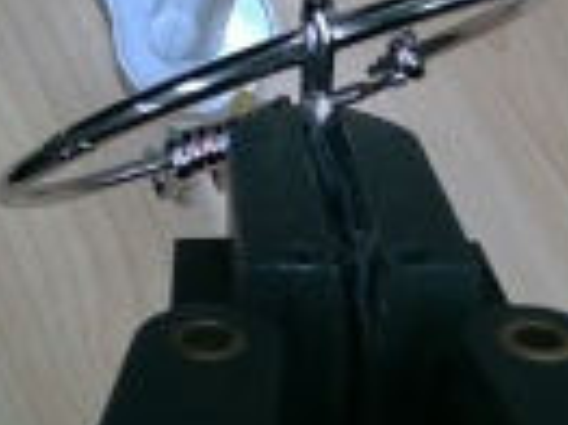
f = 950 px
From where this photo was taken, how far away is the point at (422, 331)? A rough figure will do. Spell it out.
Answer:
Eight centimetres.
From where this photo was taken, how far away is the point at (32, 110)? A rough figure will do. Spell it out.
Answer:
Thirty-three centimetres.
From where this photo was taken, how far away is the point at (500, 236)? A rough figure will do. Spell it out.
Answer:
Thirty-five centimetres.
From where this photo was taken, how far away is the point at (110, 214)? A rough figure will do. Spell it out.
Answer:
Thirty-three centimetres.
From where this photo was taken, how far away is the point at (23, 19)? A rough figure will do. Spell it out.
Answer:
Thirty-three centimetres.
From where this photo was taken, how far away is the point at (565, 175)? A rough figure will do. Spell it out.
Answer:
Thirty-six centimetres.
